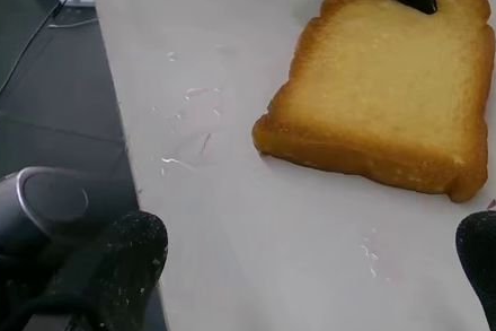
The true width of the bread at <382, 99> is 10.4 centimetres.
